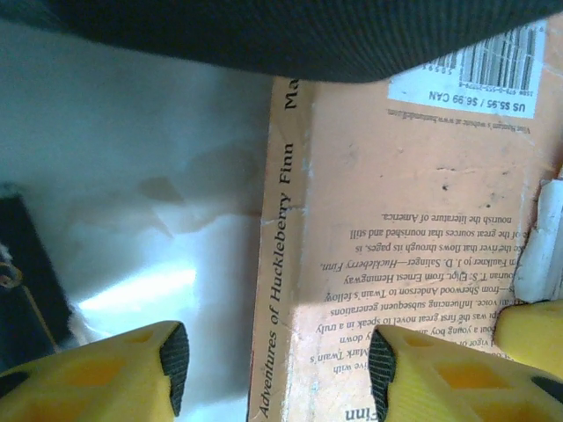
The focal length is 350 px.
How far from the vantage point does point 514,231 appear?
0.407 ft

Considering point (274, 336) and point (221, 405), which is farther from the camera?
point (221, 405)

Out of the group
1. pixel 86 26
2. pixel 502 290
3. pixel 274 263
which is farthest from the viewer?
pixel 502 290

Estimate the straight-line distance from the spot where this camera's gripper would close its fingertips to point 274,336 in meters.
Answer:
0.014

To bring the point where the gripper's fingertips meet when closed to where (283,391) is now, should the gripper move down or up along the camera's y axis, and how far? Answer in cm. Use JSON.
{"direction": "down", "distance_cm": 2.0}

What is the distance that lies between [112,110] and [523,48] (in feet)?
0.429

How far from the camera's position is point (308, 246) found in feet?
0.324

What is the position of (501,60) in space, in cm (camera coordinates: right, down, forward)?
(7.4, -5.0, 11.1)

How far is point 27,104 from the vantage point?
0.083 meters

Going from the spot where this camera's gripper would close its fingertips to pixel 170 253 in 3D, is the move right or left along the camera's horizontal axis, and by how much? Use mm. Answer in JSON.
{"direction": "left", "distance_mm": 36}

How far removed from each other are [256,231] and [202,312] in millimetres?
36

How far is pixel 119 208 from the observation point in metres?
0.101

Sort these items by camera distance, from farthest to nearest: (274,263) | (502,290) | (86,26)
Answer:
1. (502,290)
2. (274,263)
3. (86,26)

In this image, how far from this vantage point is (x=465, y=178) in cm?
11.4

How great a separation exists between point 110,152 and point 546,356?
15.0 centimetres

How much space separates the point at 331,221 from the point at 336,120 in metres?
0.029

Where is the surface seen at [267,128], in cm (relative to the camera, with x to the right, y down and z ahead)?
(-0.3, -2.9, 12.0)

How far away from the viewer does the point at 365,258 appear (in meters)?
0.107

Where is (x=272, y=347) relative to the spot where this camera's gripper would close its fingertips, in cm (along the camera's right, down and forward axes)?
(-0.2, 0.8, 1.4)

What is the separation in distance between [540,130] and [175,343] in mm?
138

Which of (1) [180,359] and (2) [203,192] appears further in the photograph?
(2) [203,192]

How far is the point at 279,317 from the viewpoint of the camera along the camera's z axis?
10.5 centimetres

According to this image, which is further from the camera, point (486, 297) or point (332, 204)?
point (486, 297)

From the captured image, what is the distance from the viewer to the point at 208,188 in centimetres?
11.5

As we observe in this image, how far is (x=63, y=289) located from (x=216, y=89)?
0.074 m

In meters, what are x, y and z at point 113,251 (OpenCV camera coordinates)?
(-0.049, 0.011, 0.104)

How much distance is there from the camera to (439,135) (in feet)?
0.357
